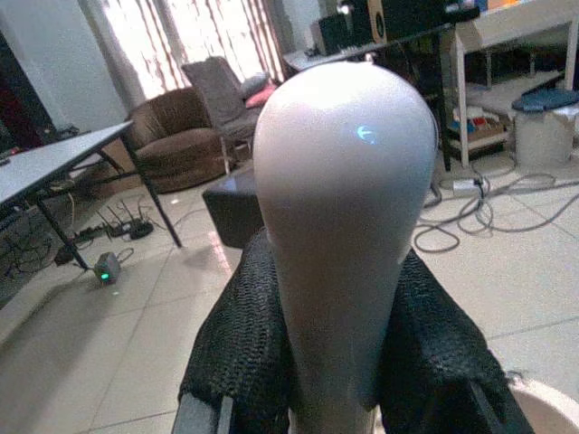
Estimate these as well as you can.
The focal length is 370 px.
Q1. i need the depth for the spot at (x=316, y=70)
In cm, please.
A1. around 6.7 centimeters

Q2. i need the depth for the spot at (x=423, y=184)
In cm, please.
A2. around 6.1 centimeters

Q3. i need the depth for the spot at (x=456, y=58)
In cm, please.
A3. around 146.5 centimeters

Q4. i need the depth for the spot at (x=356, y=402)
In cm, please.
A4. around 6.8 centimeters

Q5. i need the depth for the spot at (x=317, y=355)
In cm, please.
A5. around 6.0 centimeters

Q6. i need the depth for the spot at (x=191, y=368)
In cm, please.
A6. around 5.9 centimeters

